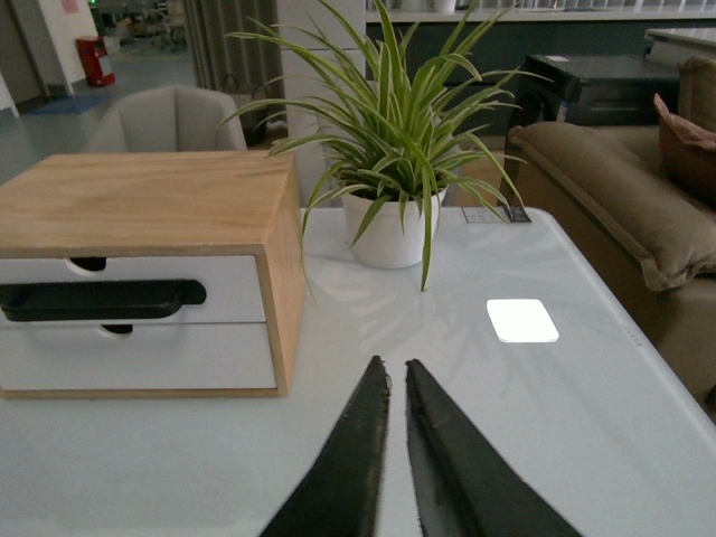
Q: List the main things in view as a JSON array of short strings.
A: ["potted plant", "white table", "wooden box with white drawers", "white square", "grey chair", "brown cushioned seat", "curtain", "gripper fingers"]
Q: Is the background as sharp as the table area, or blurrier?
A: The background looks a little softer and blurrier than the table area.
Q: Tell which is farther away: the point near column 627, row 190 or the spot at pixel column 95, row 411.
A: the point near column 627, row 190
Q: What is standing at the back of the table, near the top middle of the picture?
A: A potted plant
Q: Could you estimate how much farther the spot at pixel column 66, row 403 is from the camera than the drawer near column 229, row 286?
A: approximately 8.2 cm
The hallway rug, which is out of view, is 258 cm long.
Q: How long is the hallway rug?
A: The hallway rug is 258 cm long.
